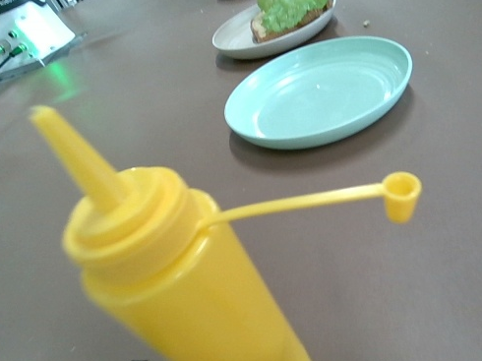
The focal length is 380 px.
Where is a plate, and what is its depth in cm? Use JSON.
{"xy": [326, 90], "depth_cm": 41.8}
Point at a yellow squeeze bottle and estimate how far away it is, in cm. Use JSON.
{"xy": [160, 256], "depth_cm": 10.0}
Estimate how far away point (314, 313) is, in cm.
24.2
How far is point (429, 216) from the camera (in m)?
0.267
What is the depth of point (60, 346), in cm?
28.7
